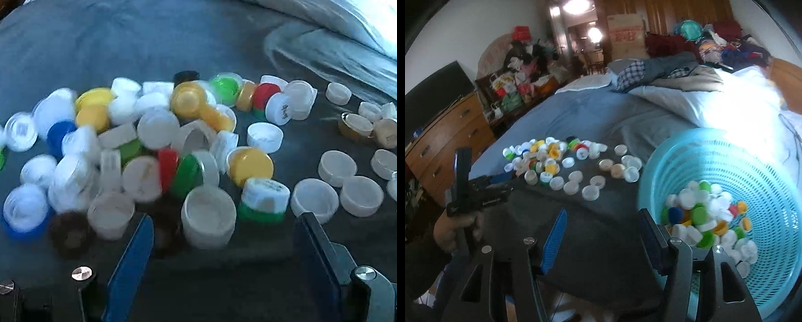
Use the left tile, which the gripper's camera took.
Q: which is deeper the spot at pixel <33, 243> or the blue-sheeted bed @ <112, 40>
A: the blue-sheeted bed @ <112, 40>
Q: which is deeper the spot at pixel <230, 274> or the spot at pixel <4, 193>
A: the spot at pixel <4, 193>
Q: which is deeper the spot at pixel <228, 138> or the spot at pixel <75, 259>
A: the spot at pixel <228, 138>
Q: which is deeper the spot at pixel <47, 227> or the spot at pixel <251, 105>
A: the spot at pixel <251, 105>
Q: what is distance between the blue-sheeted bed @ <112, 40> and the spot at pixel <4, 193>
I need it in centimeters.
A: 28.9 cm
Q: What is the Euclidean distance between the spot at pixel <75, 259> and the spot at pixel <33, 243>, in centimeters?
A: 3.3 cm
